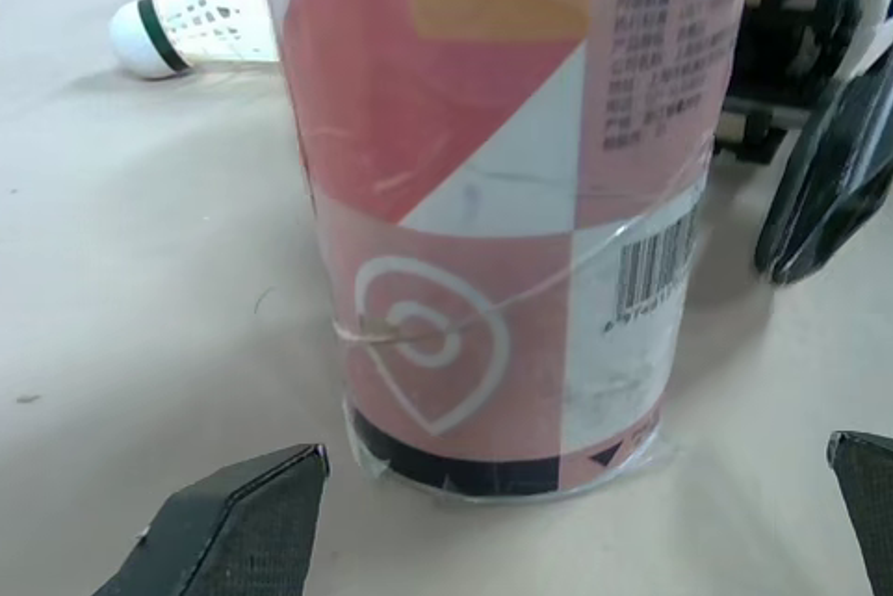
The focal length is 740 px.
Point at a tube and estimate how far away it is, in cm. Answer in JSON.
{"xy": [517, 216], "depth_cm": 8.8}
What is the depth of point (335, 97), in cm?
8.5
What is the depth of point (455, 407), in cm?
10.9
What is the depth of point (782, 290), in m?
0.171
